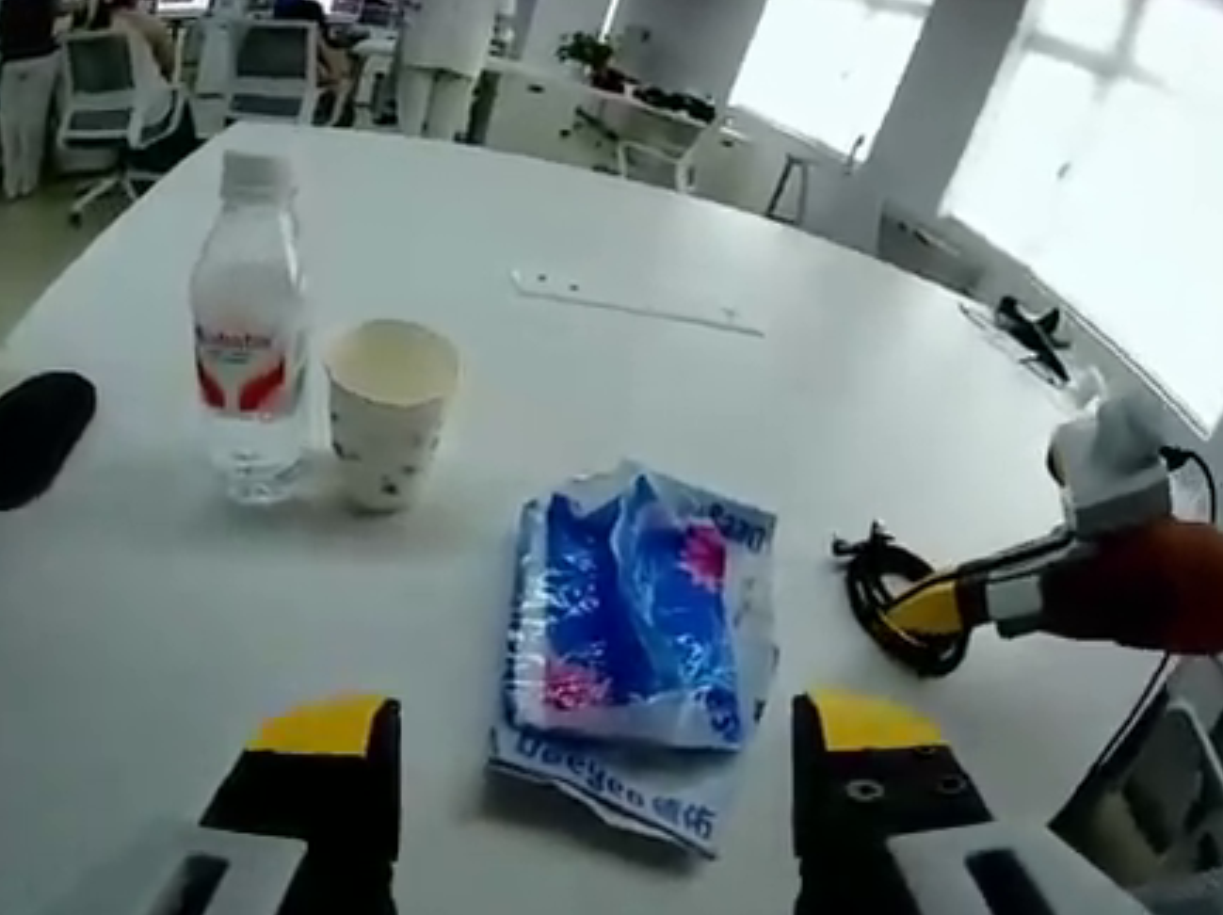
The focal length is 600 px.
Turning the picture a quarter turn counterclockwise, is the white-and-blue tissue packet near (x=639, y=656) then below or above the paper cup near (x=394, y=374)?
A. below B. above
B
Suppose the picture is reflected across a vertical line. Would the paper cup near (x=394, y=374) then sit to the right or left of the white-and-blue tissue packet near (x=639, y=656)?
A. left B. right
B
